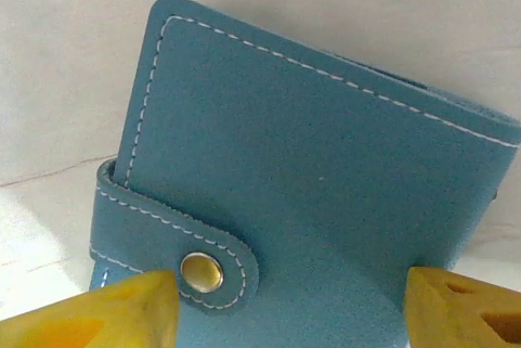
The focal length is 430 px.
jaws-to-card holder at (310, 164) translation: right 0 centimetres / up 3 centimetres / forward 1 centimetre
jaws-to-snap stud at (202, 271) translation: left 2 centimetres / up 0 centimetres / forward 0 centimetres
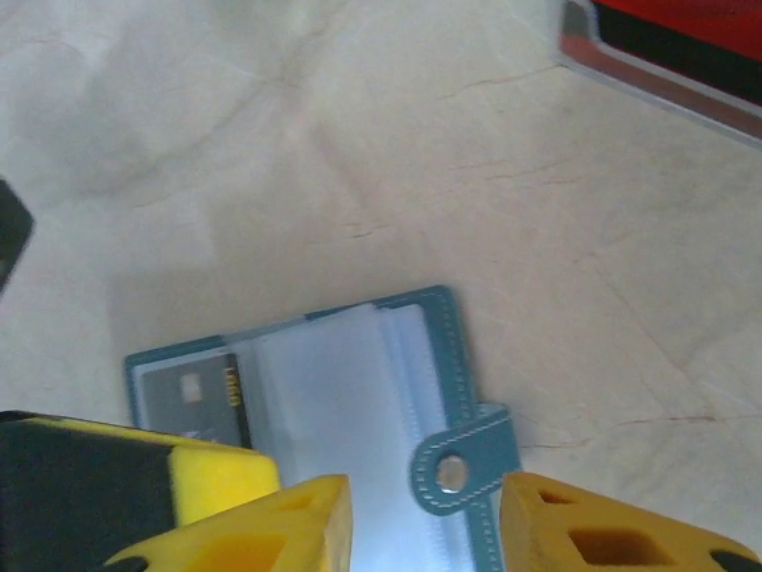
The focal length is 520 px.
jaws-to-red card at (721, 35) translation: right 7 centimetres / up 8 centimetres / forward 7 centimetres
